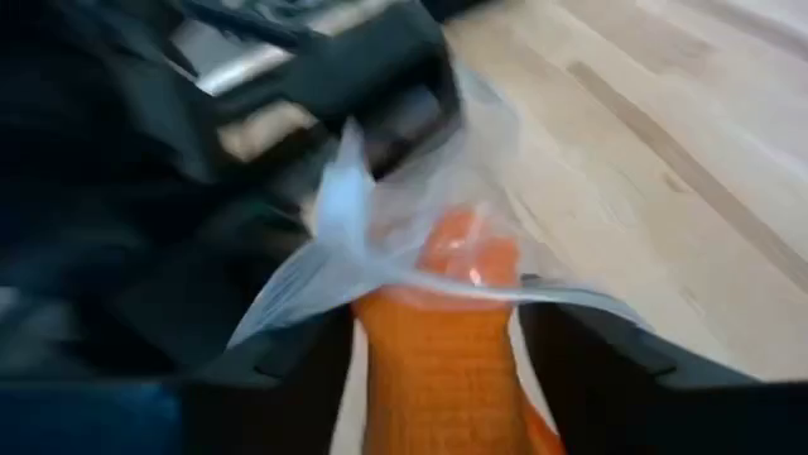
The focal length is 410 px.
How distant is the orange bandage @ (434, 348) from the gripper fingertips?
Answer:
About 0.8 in.
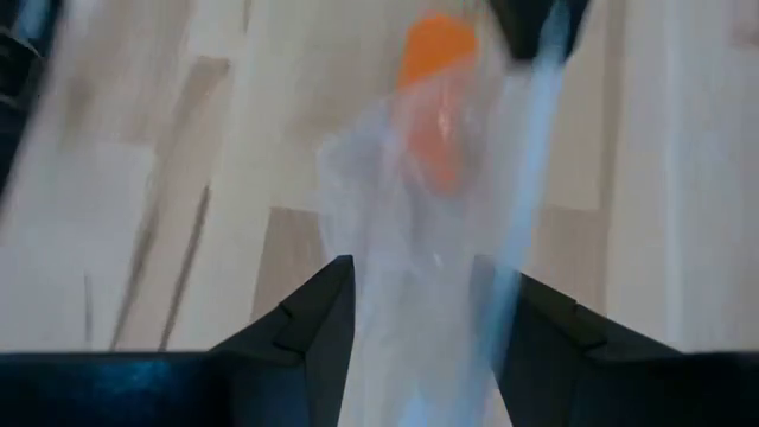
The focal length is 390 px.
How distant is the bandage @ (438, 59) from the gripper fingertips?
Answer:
About 8.4 in.
